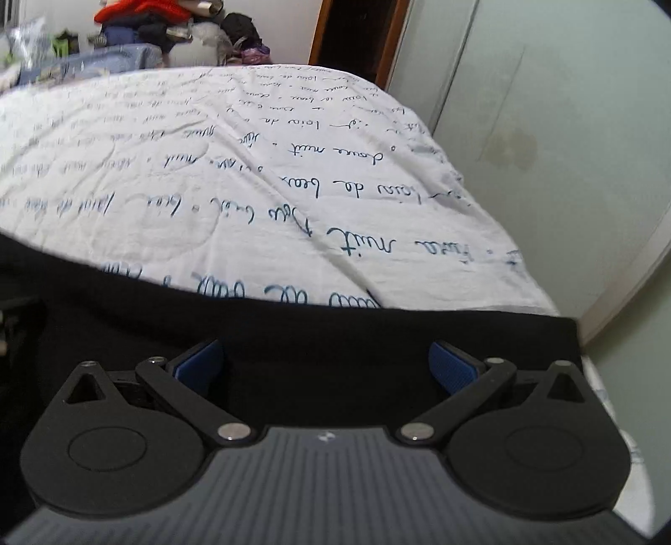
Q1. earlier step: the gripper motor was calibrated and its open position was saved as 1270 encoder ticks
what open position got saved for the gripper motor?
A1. 1270 encoder ticks

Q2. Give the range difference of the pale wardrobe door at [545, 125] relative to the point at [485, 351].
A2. The pale wardrobe door at [545, 125] is farther by 0.264 m.

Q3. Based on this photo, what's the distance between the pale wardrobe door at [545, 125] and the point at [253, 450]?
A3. Around 0.626 m, point to point.

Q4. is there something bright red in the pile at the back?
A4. yes, there's a bright red item on top of the pile.

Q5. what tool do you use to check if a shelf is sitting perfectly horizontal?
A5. a spirit level

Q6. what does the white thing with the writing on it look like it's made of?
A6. it looks like it's made of fabric.

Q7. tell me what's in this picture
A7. a dark gripper with two jaws is in front of some black material and a white sheet printed with blue handwriting-style words, with a heap of stuff and pale panels behind.

